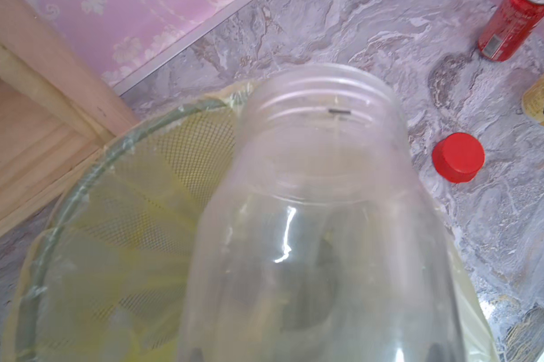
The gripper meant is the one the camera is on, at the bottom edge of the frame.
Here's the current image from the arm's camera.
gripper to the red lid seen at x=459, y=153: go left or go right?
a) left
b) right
b)
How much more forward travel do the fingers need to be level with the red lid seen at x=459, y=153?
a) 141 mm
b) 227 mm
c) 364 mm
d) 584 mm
c)
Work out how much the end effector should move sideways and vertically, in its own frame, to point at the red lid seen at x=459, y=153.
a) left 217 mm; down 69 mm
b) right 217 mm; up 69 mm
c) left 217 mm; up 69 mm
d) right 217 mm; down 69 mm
d)
